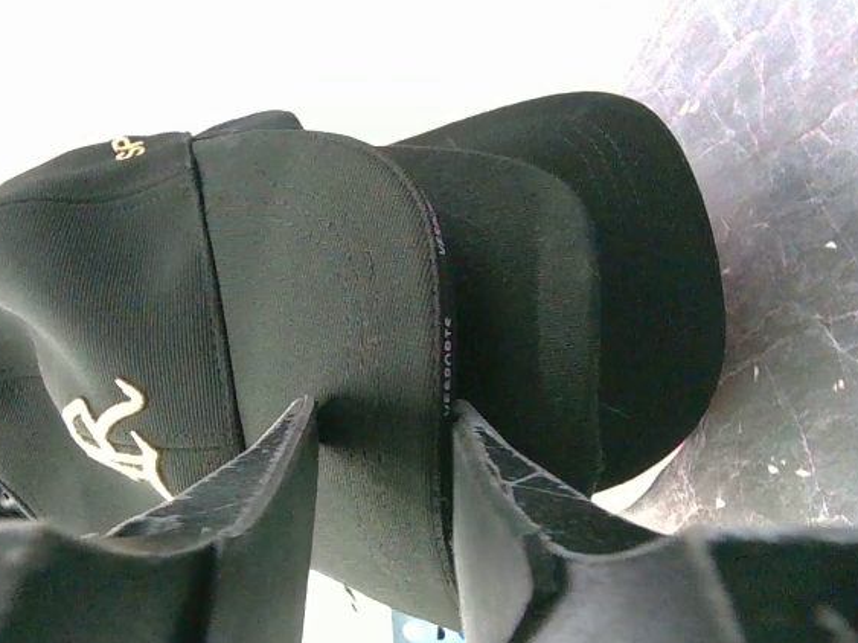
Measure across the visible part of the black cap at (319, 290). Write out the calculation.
Actual size ~ 13.2 cm
Opposite edges: (310, 132), (337, 577)
Size in the image = sqrt((337 - 310)**2 + (577 - 132)**2) = 446 px
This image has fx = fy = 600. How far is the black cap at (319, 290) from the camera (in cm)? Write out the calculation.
Depth = focal length * actual size / size in the image = 600 * 13.2 / 446 = 17.8 cm
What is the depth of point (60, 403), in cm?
20.7
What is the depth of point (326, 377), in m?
0.161
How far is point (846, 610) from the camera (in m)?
0.032
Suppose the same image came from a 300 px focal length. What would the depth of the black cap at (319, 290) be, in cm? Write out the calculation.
Depth = focal length * actual size / size in the image = 300 * 13.2 / 446 = 8.9 cm
